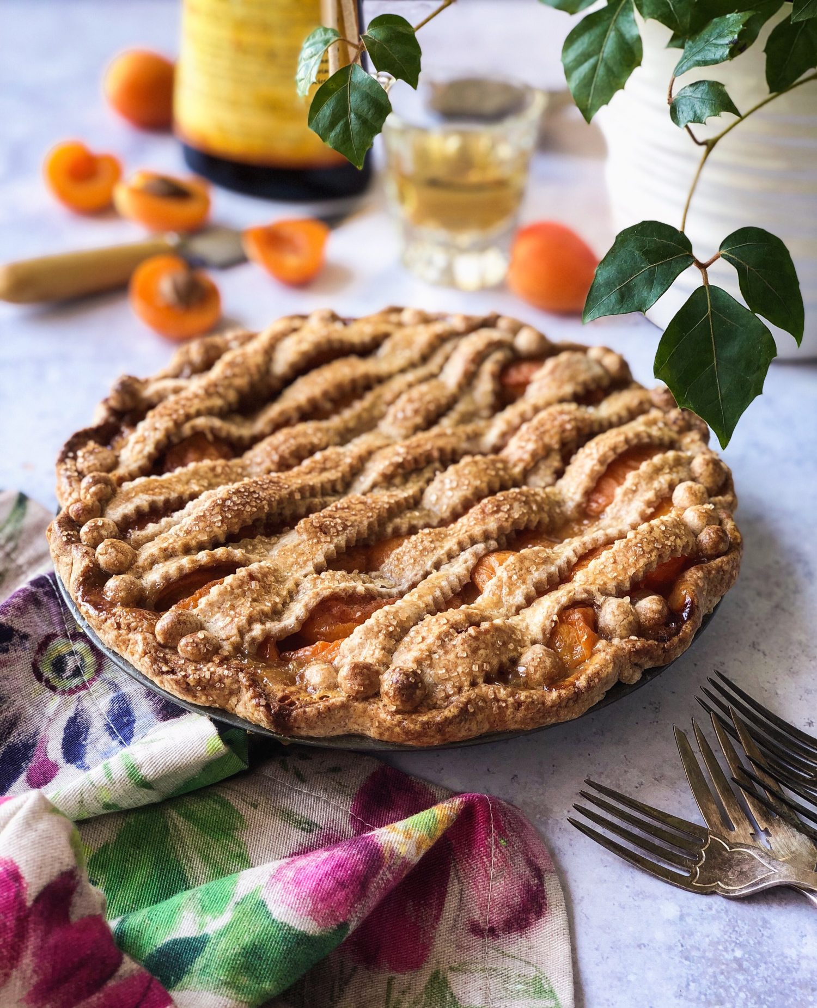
Operator: Does a 40 mm opening suffice to grasp the glass tumbler across its width?
Robot: no
Operator: I'm about to grab the whole apricot at (551, 267). How wide is it, in millimeters?
Robot: 45
Operator: I need to know which is nearer the camera, the glass tumbler or the apricot pie.
Robot: apricot pie
Operator: Tell me how long the apricot pie is, end to end. (in millimeters)
Robot: 234
